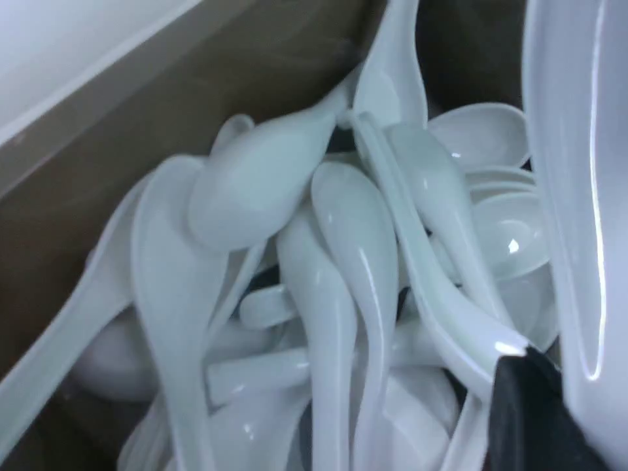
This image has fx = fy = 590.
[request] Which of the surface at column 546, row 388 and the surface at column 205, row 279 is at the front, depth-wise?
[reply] the surface at column 546, row 388
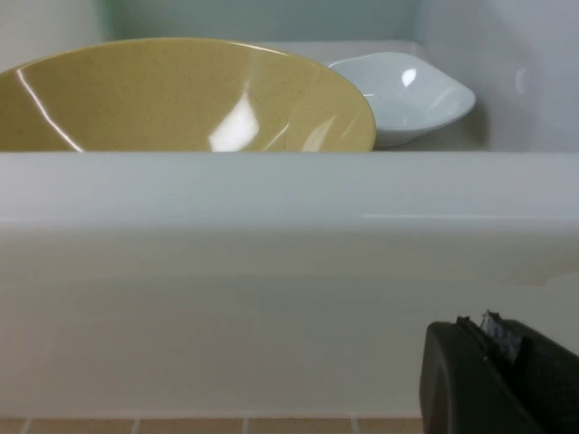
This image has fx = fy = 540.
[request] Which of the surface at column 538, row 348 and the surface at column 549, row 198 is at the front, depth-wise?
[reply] the surface at column 538, row 348
